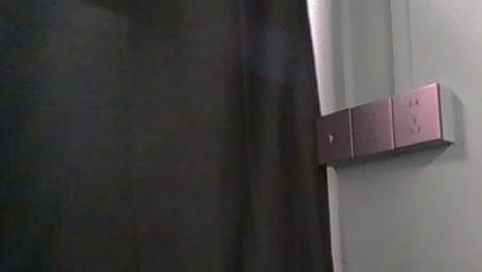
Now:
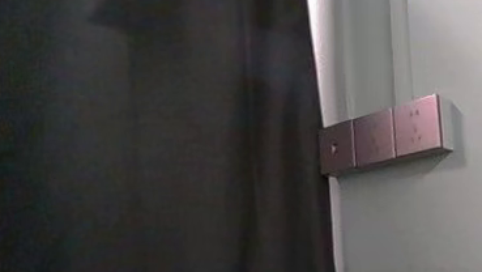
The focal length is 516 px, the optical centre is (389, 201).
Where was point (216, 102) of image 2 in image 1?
[210, 90]
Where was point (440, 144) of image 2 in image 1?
[440, 136]
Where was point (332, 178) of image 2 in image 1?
[330, 168]
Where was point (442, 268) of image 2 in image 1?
[441, 264]
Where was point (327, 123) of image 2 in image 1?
[325, 111]
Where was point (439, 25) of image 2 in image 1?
[441, 11]
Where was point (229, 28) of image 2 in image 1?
[224, 12]
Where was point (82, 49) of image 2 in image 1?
[70, 35]
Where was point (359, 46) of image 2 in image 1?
[359, 32]
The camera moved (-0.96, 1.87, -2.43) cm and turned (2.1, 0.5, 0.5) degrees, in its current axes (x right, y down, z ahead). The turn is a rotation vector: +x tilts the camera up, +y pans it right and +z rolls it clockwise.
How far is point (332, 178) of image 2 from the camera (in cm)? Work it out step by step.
In image 1: (330, 168)
Lens distortion: small
With the camera's turn undone = (330, 168) rotated by (-2.1, -0.5, -0.5) degrees = (325, 187)
Shift in y = 187 - 178 = 9 px, too small to triangulate
Depth: about 97.7 cm
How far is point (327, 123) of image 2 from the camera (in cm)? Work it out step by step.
In image 1: (325, 111)
Lens distortion: small
With the camera's turn undone = (325, 111) rotated by (-2.1, -0.5, -0.5) degrees = (320, 131)
Shift in y = 131 - 123 = 8 px, too small to triangulate
Depth: about 97.5 cm
